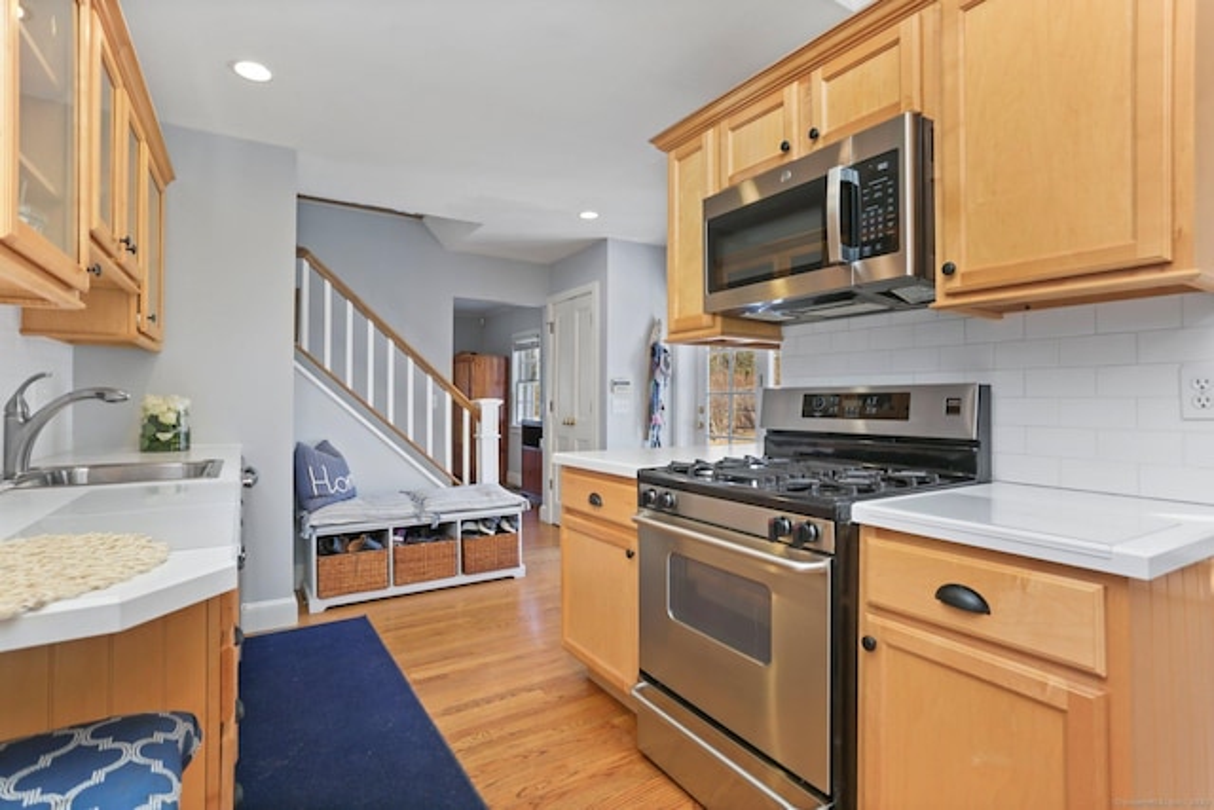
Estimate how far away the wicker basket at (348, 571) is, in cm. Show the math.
Edge pixels: (316, 578), (388, 570)
True span ≈ 40.2 cm
Span in the image = √((388 - 316)² + (578 - 570)²) = 72 px
Focal length ≈ 610 px
Distance = focal length · true span / span in the image = 610 · 40.2 / 72 = 340.6 cm
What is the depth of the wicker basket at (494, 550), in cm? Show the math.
Edge pixels: (461, 556), (519, 551)
True span ≈ 36.9 cm
Span in the image = √((519 - 461)² + (556 - 551)²) = 58 px
Distance = focal length · true span / span in the image = 610 · 36.9 / 58 = 388.1 cm
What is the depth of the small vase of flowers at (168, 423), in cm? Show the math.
Edge pixels: (165, 395), (165, 452)
True span ≈ 24.8 cm
Span in the image = 452 - 395 = 57 px
Distance = focal length · true span / span in the image = 610 · 24.8 / 57 = 265.4 cm
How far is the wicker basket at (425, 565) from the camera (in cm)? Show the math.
Edge pixels: (393, 565), (457, 559)
True span ≈ 38.3 cm
Span in the image = √((457 - 393)² + (565 - 559)²) = 64 px
Distance = focal length · true span / span in the image = 610 · 38.3 / 64 = 365.0 cm
